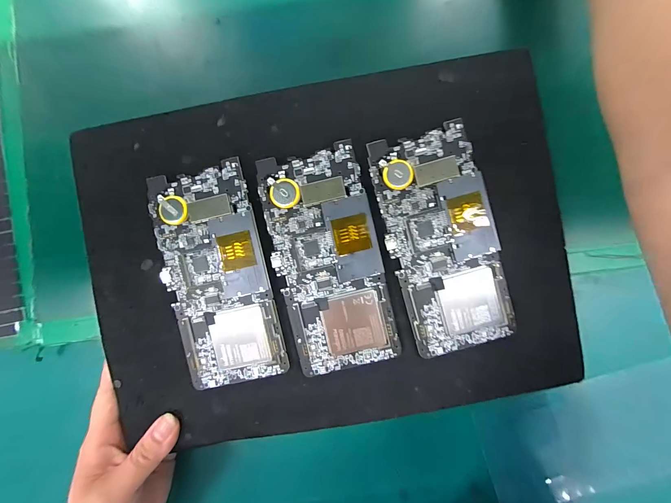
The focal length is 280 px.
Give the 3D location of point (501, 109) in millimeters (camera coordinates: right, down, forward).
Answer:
(122, -105, 209)

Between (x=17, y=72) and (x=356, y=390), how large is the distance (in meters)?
0.417

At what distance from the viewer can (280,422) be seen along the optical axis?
0.211 m

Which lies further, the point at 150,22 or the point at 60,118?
the point at 150,22

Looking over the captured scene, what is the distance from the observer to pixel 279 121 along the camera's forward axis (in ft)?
0.681

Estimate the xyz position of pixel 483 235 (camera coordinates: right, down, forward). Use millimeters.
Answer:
(104, -12, 199)

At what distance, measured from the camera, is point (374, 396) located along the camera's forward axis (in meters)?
0.207

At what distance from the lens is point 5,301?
296 mm

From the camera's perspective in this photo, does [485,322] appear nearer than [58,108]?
Yes

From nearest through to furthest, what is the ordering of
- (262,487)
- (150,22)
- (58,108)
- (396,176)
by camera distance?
(396,176) → (262,487) → (58,108) → (150,22)

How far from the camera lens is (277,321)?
0.674ft

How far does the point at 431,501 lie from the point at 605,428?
0.176m

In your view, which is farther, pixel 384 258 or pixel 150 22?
pixel 150 22

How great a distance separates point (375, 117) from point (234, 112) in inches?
4.08

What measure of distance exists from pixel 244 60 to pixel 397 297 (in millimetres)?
640

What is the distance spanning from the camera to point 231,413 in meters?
0.214

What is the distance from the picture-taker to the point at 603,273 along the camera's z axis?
25.9cm

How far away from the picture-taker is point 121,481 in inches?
7.71

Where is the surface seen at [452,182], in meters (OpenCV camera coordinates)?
(0.081, -0.048, 0.198)

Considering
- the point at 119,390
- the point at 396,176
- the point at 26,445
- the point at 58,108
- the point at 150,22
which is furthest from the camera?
the point at 26,445

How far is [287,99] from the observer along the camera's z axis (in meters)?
0.205

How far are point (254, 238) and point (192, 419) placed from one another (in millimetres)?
147

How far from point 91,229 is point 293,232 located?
0.502ft
